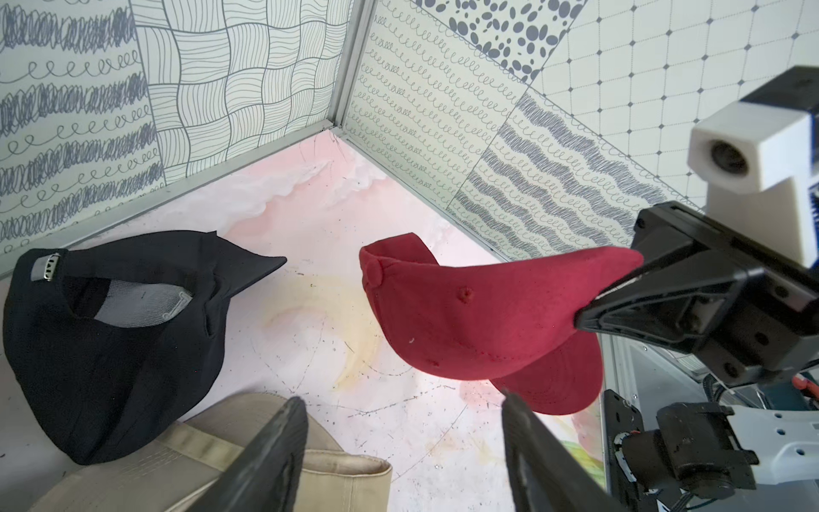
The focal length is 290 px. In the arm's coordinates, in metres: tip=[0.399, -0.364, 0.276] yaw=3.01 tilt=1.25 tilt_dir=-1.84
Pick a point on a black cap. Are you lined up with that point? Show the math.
Black cap: at (110, 354)
Going straight down, the gripper lands at: (316, 483)
Error right in the image: about -0.176 m
Error up in the image: about 0.076 m
Image right, in the arm's axes = (cos(yaw), sin(yaw)) = (cos(3.01), sin(3.01)) = (-0.991, 0.131)
Image up, in the arm's axes = (-sin(yaw), cos(yaw)) = (-0.131, -0.991)
Move = error right * image right + error up * image up = -0.176 * (-0.991, 0.131) + 0.076 * (-0.131, -0.991) = (0.164, -0.098) m
Target = tip + move = (0.399, -0.364) + (0.164, -0.098) = (0.563, -0.462) m
Distance to move = sqrt(0.164^2 + (-0.098)^2) = 0.191 m
Lined up (within 0.02 m)? 0.191 >= 0.02, so no
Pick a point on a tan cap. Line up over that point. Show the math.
Tan cap: at (177, 461)
Going straight down, the gripper lands at: (316, 483)
Error right in the image: about -0.104 m
Error up in the image: about 0.015 m
Image right, in the arm's axes = (cos(yaw), sin(yaw)) = (cos(3.01), sin(3.01)) = (-0.991, 0.131)
Image up, in the arm's axes = (-sin(yaw), cos(yaw)) = (-0.131, -0.991)
Move = error right * image right + error up * image up = -0.104 * (-0.991, 0.131) + 0.015 * (-0.131, -0.991) = (0.101, -0.028) m
Target = tip + move = (0.399, -0.364) + (0.101, -0.028) = (0.500, -0.392) m
Distance to move = sqrt(0.101^2 + (-0.028)^2) = 0.105 m
Lined up before moving (within 0.02 m)? 0.105 >= 0.02, so no
